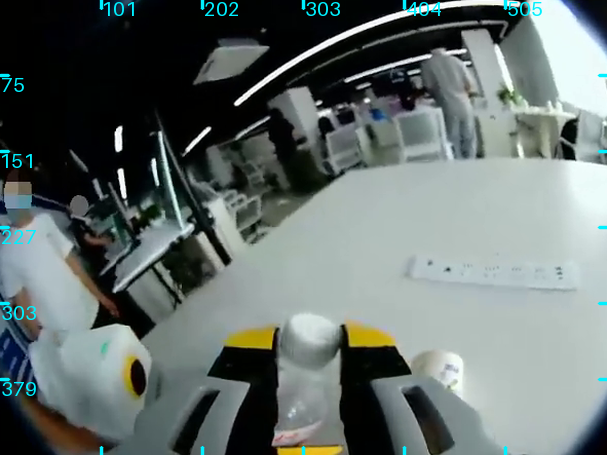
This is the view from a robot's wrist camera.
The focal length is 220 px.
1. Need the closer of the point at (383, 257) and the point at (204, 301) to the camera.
The point at (383, 257).
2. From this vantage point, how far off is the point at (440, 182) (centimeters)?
51.9 cm.
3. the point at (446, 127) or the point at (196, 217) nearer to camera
The point at (196, 217).
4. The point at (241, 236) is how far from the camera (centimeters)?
220.8 cm.
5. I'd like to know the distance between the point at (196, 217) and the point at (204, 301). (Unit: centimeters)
28.1 cm.
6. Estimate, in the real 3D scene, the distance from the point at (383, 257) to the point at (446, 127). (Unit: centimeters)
231.8 cm.
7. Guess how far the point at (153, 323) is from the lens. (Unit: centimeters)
130.8 cm.
